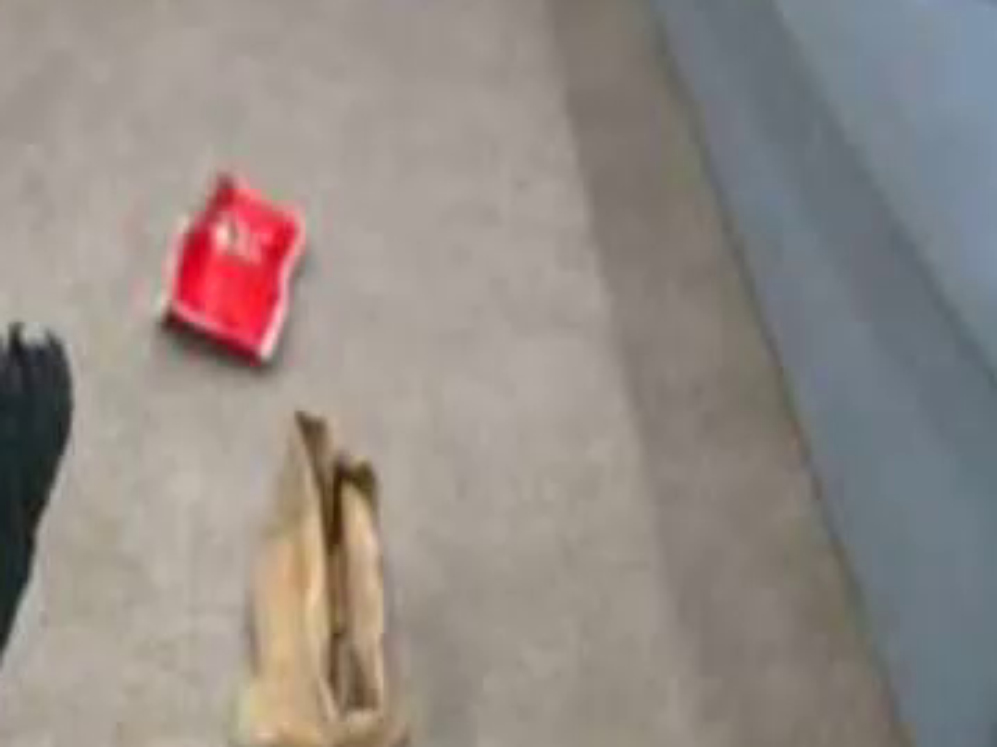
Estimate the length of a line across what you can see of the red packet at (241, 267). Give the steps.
Physical size: about 8.6 cm
Opposite edges: (176, 246), (289, 283)
Apparent size = sqrt((289 - 176)^2 + (283 - 246)^2) = 119 px
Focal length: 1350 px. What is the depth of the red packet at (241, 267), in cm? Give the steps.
Depth = focal length * physical size / apparent size = 1350 * 8.6 / 119 = 97.6 cm
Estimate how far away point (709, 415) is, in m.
0.929
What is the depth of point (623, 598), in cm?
77.5
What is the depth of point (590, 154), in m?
1.249
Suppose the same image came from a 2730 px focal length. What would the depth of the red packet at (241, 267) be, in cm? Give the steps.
Depth = focal length * physical size / apparent size = 2730 * 8.6 / 119 = 197.3 cm
